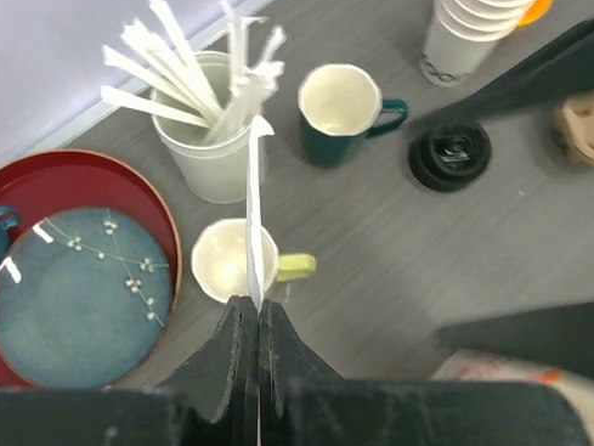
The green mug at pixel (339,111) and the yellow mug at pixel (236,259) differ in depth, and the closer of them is the yellow mug.
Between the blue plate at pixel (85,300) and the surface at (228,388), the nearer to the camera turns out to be the surface at (228,388).
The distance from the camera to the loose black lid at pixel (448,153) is 566 millimetres.
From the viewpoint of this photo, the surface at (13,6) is 464 millimetres away.
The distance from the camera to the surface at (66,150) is 570 millimetres.
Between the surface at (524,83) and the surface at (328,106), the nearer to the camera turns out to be the surface at (524,83).
